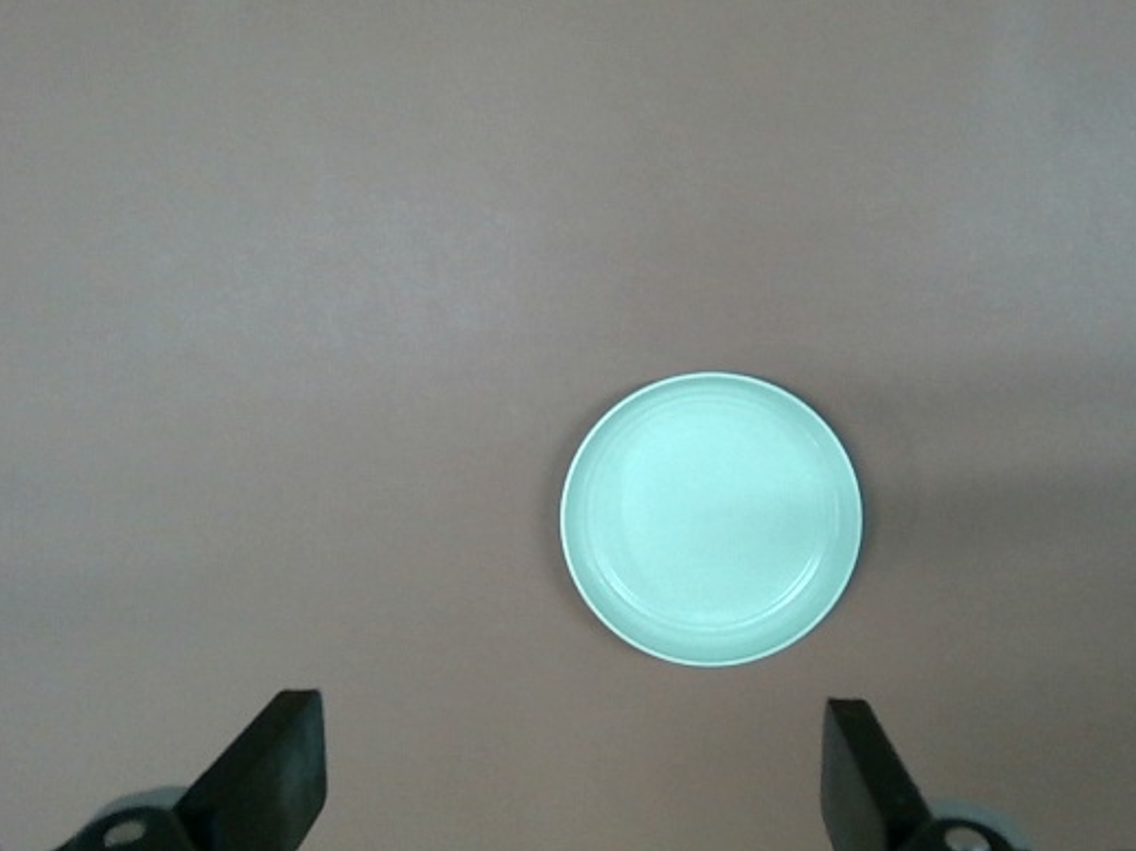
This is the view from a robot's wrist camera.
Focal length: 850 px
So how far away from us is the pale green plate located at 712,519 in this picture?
Roughly 58.3 cm.

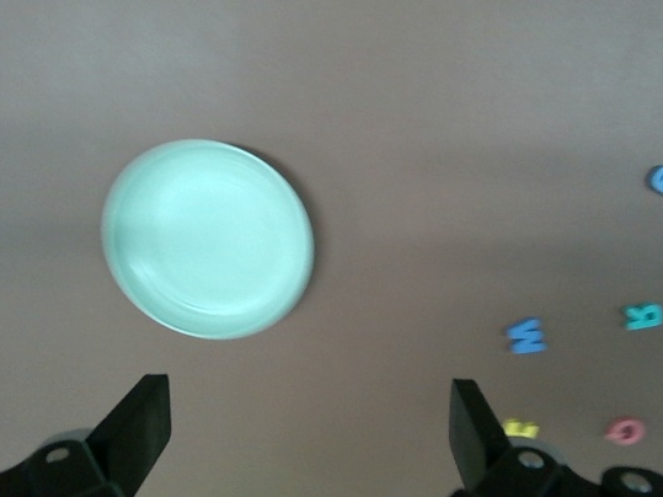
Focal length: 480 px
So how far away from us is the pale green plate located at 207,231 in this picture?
Roughly 47.9 cm.

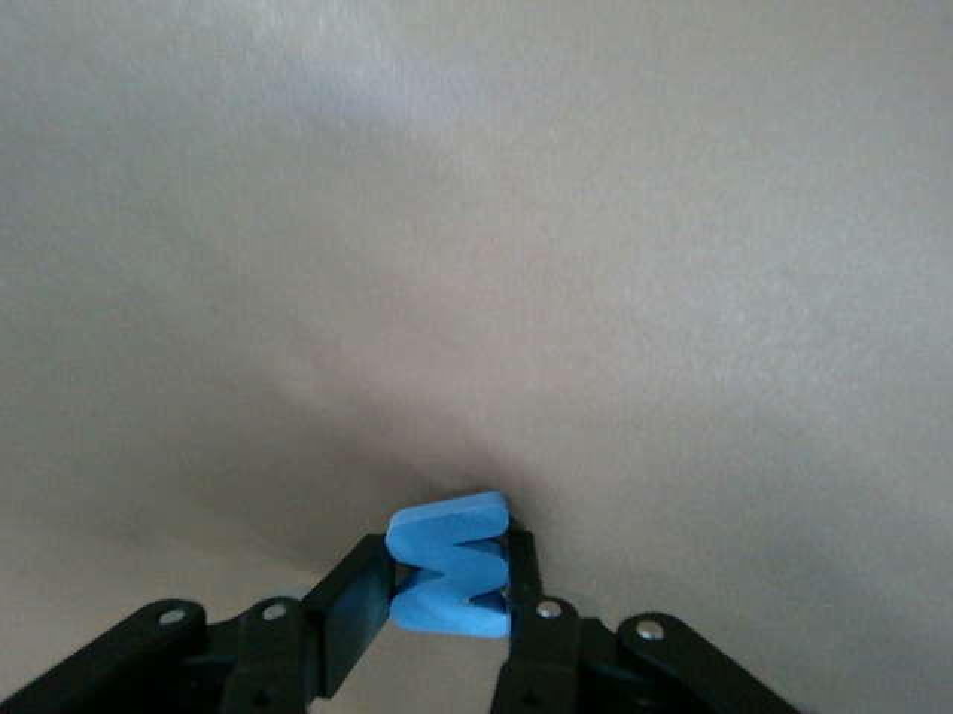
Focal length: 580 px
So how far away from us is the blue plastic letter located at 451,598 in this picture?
Roughly 14.5 cm.

